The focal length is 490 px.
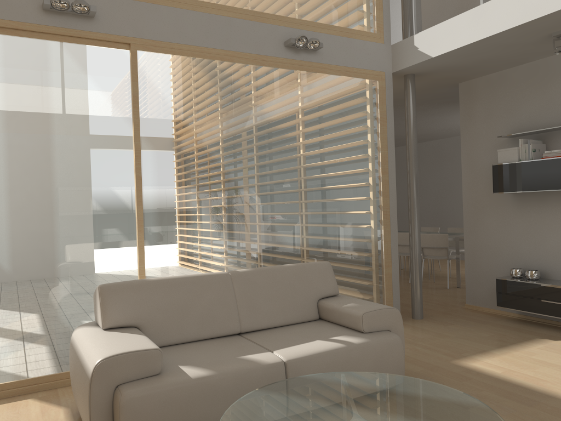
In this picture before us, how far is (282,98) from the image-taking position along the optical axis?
4.59 metres

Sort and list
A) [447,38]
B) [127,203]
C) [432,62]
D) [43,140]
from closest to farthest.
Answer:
[43,140], [127,203], [447,38], [432,62]

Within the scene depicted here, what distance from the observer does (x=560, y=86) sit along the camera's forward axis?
478 cm

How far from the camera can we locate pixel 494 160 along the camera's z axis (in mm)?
5456

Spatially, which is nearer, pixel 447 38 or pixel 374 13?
pixel 447 38

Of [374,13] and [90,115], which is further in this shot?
[374,13]

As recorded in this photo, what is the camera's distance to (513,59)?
4924mm

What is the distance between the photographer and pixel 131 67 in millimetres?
3922

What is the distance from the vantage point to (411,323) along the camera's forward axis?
17.1 ft

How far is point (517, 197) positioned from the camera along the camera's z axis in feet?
17.1

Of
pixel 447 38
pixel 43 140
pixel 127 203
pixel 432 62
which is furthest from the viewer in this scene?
pixel 432 62

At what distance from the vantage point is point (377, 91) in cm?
516

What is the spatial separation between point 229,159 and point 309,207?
0.94 m

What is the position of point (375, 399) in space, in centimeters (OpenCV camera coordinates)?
(44, 89, 227)

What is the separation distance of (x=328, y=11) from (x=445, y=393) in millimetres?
3851

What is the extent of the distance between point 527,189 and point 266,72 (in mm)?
2801

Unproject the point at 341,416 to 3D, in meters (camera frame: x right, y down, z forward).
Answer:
(0.26, 0.89, 2.10)

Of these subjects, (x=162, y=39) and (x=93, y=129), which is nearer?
(x=93, y=129)

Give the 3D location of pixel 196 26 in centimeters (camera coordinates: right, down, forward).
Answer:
(-72, -159, 418)

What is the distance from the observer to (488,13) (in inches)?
165

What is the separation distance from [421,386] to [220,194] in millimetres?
2444

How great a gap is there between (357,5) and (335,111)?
1167 millimetres

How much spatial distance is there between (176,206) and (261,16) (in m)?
1.94
